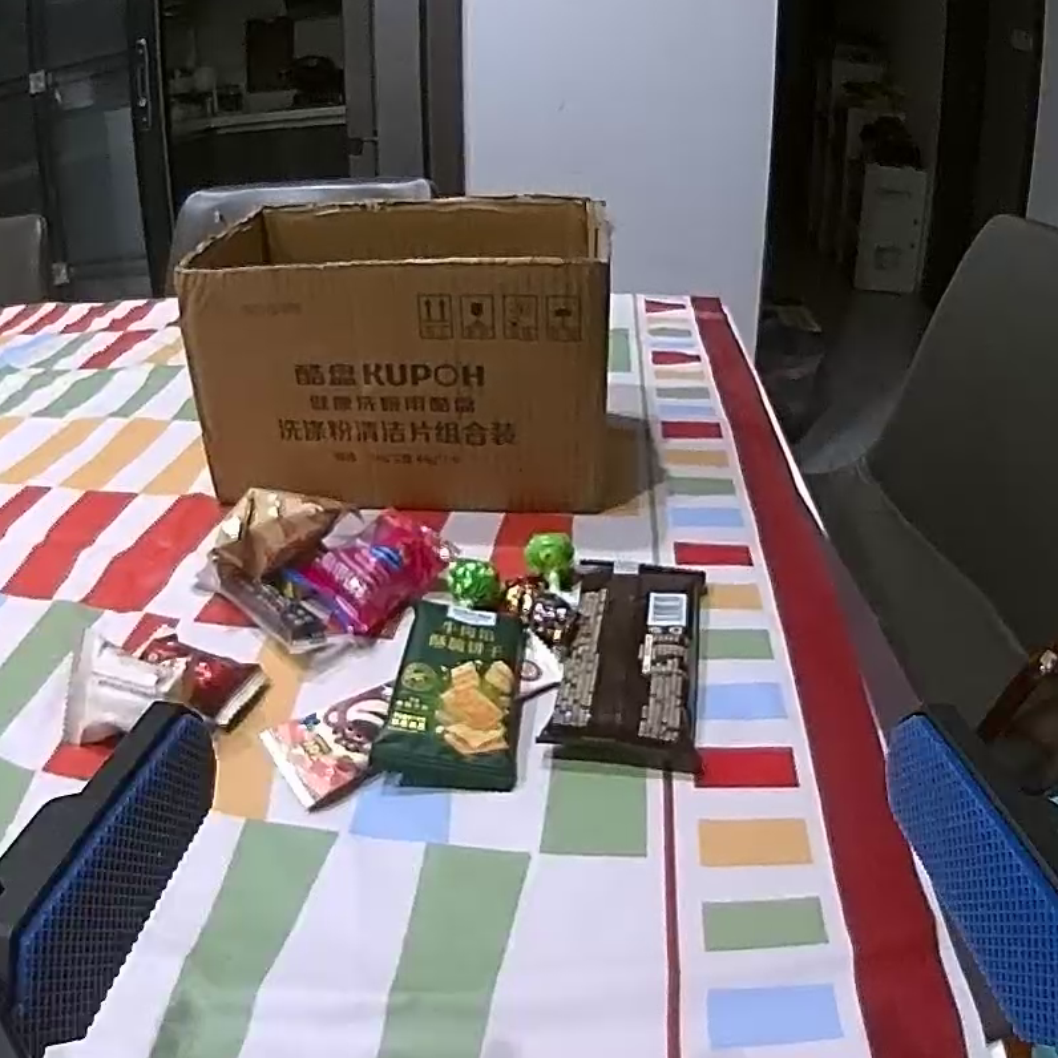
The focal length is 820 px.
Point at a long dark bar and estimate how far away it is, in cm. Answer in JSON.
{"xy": [634, 666], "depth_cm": 33.0}
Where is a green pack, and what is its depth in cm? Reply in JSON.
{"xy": [457, 695], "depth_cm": 31.0}
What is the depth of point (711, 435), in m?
0.55
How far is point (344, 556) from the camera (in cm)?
37.6
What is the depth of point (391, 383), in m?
0.42
